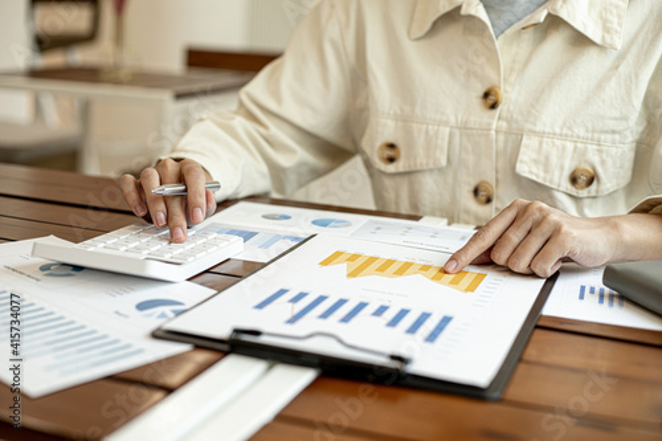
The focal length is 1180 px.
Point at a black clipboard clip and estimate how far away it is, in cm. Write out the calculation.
Location: (318, 359)
Endpoints: (228, 339), (405, 372)
Apparent size = √((405 - 228)² + (372 - 339)²) = 180 px
Real size ≈ 11.3 cm
Depth = focal length · real size / apparent size = 1180 · 11.3 / 180 = 74.1 cm
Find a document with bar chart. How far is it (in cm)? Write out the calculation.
Location: (375, 310)
Endpoints: (166, 323), (534, 318)
Apparent size = √((534 - 166)² + (323 - 318)²) = 368 px
Real size ≈ 25.8 cm
Depth = focal length · real size / apparent size = 1180 · 25.8 / 368 = 82.7 cm
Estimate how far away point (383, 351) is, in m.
0.75
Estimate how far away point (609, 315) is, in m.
0.85
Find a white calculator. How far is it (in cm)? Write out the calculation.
Location: (146, 252)
Endpoints: (32, 254), (241, 249)
Apparent size = √((241 - 32)² + (254 - 249)²) = 209 px
Real size ≈ 16.4 cm
Depth = focal length · real size / apparent size = 1180 · 16.4 / 209 = 92.6 cm
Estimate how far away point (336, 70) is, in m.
1.38
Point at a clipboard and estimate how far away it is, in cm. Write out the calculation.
Location: (339, 363)
Endpoints: (164, 323), (518, 359)
Apparent size = √((518 - 164)² + (359 - 323)²) = 356 px
Real size ≈ 22.5 cm
Depth = focal length · real size / apparent size = 1180 · 22.5 / 356 = 74.6 cm
